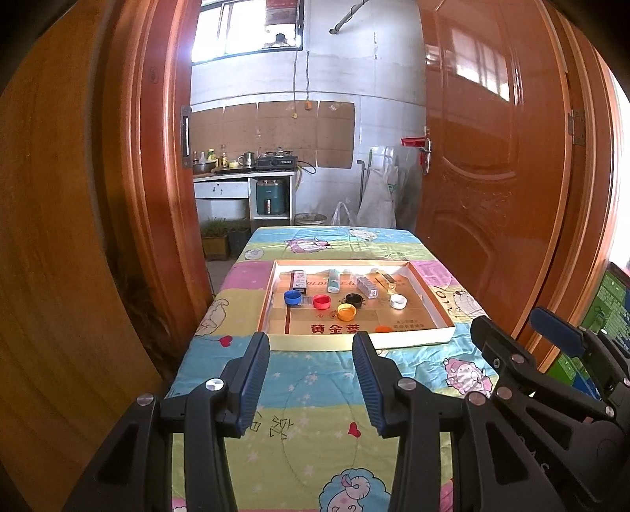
How far does pixel 190,196 sit from pixel 376,320 in millimetres?
~363 mm
which one closer to camera, pixel 136,299 or pixel 452,260?
pixel 136,299
What's the spatial distance between pixel 341,399 and pixel 422,409 in millimetres?
~228 mm
Which is the far one, pixel 422,409 or pixel 190,196?
pixel 190,196
When you look at this photo, can you tell me which of the two, pixel 341,399 or pixel 420,307, is positioned farther away from the camera that took it?
pixel 420,307
If you stretched a string from pixel 136,299 straight to pixel 420,307, how long would it be in millimetres?
~466 mm
Pixel 376,320 — depth in millimetres?
~386 mm
